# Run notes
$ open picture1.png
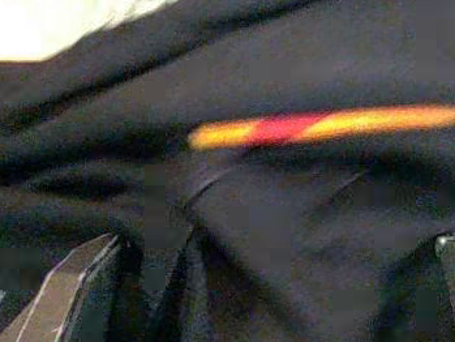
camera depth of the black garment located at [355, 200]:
10.4 centimeters.
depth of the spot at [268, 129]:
10.2 centimeters.
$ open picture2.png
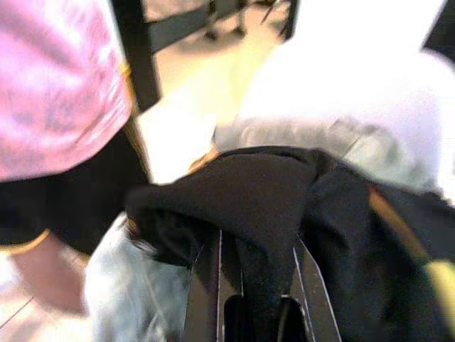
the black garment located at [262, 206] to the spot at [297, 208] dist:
1.0 centimeters.
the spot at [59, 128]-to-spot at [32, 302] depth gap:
52.9 centimeters.
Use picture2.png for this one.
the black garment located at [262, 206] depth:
7.8 centimeters.
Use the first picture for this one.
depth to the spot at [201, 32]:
11.6 centimeters.
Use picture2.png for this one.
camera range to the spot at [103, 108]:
33.9 centimeters.
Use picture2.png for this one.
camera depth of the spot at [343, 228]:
10.2 centimeters.
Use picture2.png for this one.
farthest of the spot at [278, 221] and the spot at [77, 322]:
The spot at [77, 322].
